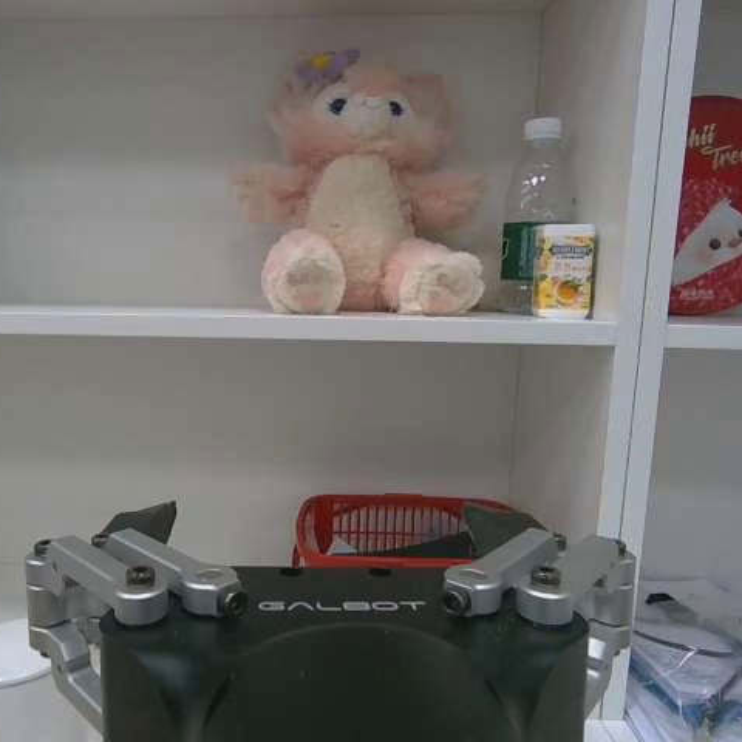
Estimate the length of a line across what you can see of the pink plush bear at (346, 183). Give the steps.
Actual size ≈ 23.4 cm
Edges: (238, 187), (476, 180)
Apparent size = √((476 − 238)² + (187 − 180)²) = 238 px
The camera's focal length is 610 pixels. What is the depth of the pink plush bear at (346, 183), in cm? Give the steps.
Depth = focal length × actual size / apparent size = 610 × 23.4 / 238 = 60.0 cm
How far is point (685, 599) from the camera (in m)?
0.684
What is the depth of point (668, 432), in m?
0.719
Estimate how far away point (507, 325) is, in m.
0.474
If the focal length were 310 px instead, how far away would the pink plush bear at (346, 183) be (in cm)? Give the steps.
Depth = focal length × actual size / apparent size = 310 × 23.4 / 238 = 30.5 cm
